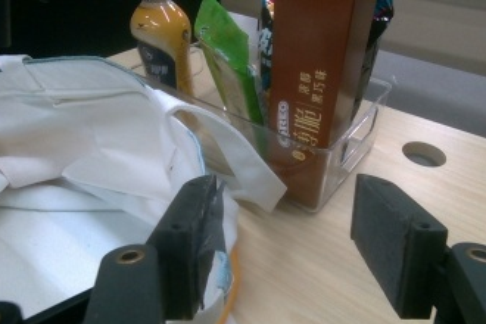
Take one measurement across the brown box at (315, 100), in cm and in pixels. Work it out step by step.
Physical span: about 6.7 cm
Endpoints: (269, 97), (353, 104)
Span in pixels = sqrt((353 - 269)^2 + (104 - 97)^2) = 84 px
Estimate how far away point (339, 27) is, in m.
0.195
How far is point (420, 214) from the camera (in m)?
0.075
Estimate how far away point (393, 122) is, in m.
0.432
